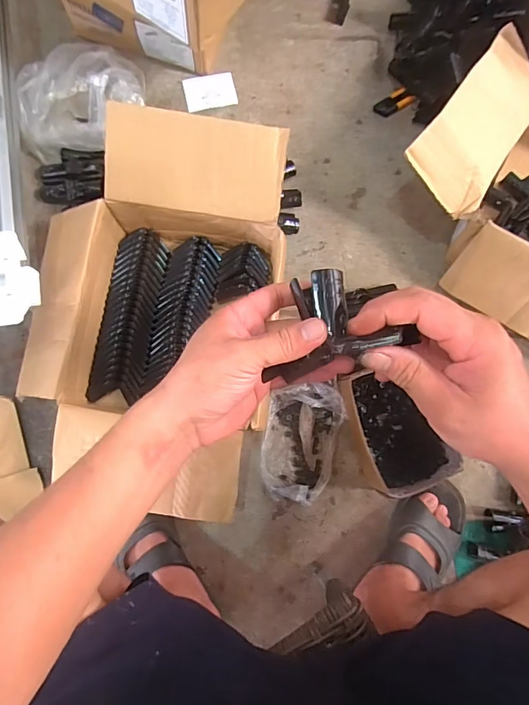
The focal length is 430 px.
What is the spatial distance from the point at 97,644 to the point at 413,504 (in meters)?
0.512

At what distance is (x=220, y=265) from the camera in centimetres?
74.1

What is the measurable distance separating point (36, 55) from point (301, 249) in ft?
2.150

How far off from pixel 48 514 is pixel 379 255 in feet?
2.276

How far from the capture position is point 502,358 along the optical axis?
253mm

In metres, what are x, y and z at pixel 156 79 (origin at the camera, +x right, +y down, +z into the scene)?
(-0.215, -0.542, 0.845)

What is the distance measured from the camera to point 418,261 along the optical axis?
2.617 feet

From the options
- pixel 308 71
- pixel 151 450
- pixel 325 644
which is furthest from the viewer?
pixel 308 71

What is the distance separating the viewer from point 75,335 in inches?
24.56

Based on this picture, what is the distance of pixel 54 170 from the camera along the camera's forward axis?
0.783 metres

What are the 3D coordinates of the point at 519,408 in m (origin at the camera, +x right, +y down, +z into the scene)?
(0.153, 0.034, 0.255)

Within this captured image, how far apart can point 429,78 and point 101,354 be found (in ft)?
2.598

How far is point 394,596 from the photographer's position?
1.914 feet

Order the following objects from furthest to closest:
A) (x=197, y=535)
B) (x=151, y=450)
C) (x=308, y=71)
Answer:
(x=308, y=71) → (x=197, y=535) → (x=151, y=450)

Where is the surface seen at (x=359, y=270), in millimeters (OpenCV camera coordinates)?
(172, -148, 768)

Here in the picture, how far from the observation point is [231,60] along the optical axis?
0.869 meters

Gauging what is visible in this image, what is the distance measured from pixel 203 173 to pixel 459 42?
606mm

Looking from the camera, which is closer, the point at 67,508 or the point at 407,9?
the point at 67,508

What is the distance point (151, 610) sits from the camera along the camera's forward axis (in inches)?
15.69

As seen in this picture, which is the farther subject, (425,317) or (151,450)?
(151,450)

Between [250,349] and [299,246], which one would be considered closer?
[250,349]

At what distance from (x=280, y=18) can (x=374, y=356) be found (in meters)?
0.925

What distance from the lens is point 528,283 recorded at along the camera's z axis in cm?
68.7
